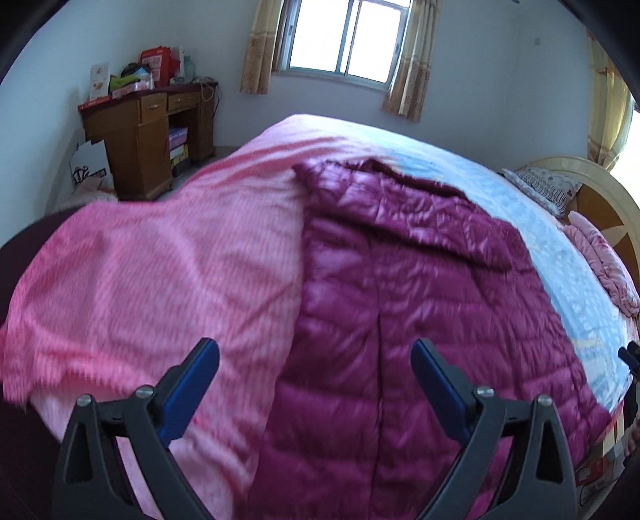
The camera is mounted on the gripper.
wooden desk (x, y): (147, 132)
pixel of the bed: (159, 272)
less depth (the surface at (172, 350) vs the surface at (503, 159)): The surface at (172, 350).
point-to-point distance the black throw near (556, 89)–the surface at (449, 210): Not found.
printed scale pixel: Not in view.
deeper of the jacket near (400, 300) and the surface at (375, 339): The jacket near (400, 300).
